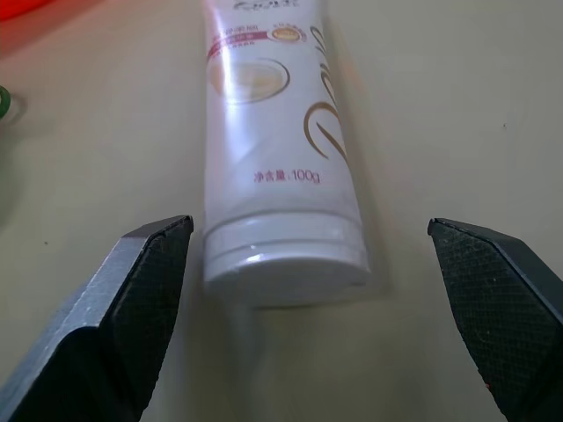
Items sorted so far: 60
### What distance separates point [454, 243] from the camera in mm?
87

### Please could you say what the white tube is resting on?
A pale, flat surface.

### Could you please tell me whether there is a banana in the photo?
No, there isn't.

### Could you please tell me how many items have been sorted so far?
So far, 60 items have been sorted.

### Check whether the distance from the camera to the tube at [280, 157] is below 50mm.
No

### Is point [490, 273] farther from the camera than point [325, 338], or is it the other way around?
point [325, 338]

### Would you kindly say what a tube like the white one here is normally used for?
It is normally used to hold and squeeze out a cream or paste.

